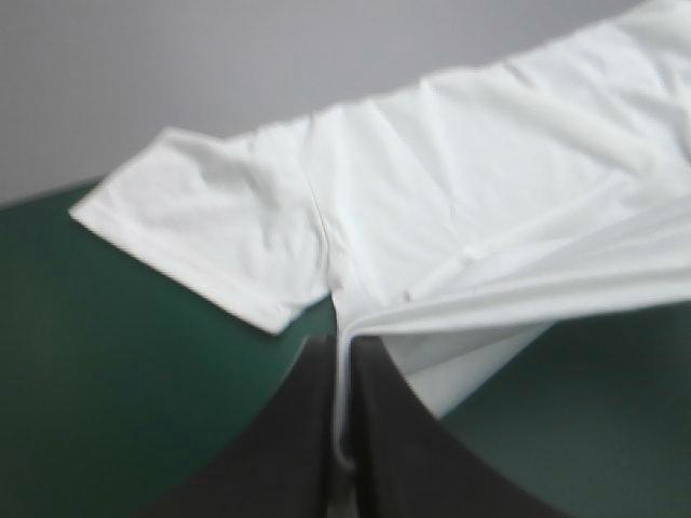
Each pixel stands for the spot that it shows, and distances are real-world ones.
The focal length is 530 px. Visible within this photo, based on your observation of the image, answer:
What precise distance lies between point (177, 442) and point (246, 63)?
307 mm

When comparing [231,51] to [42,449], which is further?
[231,51]

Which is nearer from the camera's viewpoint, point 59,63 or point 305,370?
point 305,370

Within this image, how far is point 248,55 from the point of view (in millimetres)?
466

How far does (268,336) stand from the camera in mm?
362

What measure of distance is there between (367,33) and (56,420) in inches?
15.27

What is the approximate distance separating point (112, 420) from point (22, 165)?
21.2 centimetres

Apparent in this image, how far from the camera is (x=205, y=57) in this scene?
462mm

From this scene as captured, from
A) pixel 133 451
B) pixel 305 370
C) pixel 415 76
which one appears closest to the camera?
pixel 305 370

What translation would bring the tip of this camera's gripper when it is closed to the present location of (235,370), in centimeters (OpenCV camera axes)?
(-7.1, 6.0, 23.3)

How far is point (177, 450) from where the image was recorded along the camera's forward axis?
33.1cm

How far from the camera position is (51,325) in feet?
1.190

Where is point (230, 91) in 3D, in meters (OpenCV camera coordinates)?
(-0.093, -0.119, 0.450)

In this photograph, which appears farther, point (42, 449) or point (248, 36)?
point (248, 36)

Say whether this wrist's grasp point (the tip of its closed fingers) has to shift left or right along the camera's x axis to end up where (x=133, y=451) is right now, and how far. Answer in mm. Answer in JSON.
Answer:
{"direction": "left", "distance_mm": 129}

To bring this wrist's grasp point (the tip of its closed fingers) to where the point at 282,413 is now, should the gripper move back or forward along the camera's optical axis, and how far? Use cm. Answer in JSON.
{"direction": "back", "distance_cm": 3.6}

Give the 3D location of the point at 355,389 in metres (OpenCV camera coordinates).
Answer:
(0.003, 0.029, 0.099)

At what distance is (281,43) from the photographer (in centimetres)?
47.3

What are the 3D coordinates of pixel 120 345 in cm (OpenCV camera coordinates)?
(-14.7, 7.6, 35.8)

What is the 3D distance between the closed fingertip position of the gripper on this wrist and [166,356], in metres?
0.268

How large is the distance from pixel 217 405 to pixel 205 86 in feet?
0.850

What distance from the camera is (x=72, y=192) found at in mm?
402

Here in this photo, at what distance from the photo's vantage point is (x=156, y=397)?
0.344 meters

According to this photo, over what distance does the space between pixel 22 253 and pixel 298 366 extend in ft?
1.173

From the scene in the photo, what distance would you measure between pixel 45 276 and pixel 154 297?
3.08 inches

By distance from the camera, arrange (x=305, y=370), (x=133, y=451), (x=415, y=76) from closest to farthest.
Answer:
(x=305, y=370)
(x=133, y=451)
(x=415, y=76)

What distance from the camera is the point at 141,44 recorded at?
464 millimetres
